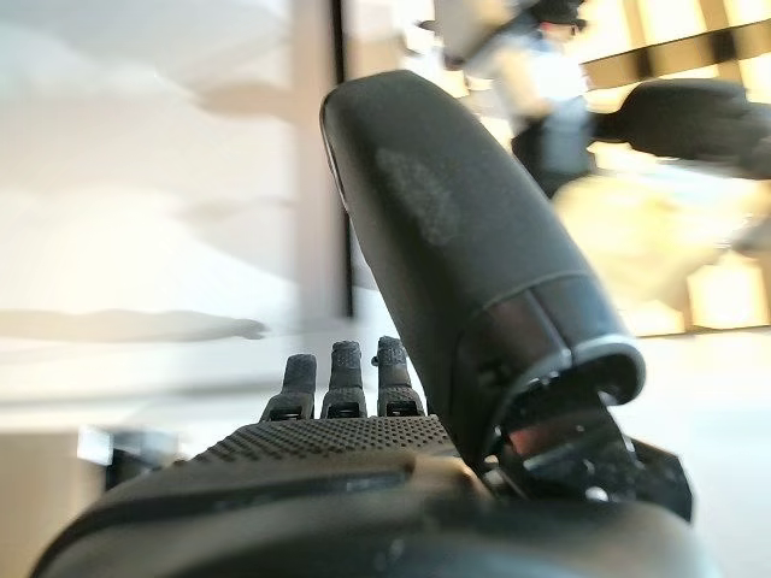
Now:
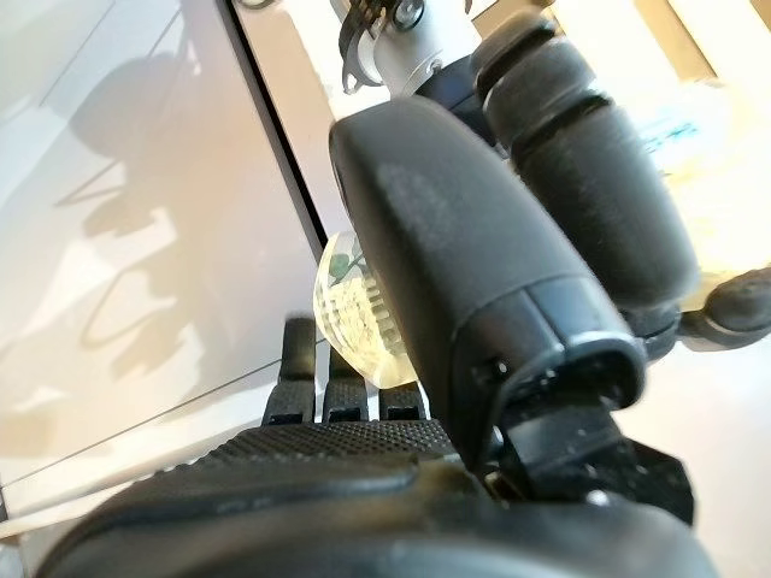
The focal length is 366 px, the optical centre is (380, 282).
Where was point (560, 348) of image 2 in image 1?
on the gripper
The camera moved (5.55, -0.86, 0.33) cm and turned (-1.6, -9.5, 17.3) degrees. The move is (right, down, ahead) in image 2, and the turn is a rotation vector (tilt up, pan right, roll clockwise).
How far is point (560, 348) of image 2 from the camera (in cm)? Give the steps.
Match in image 1: it moves with the camera, so can't triangulate
Estimated depth: about 4.0 cm
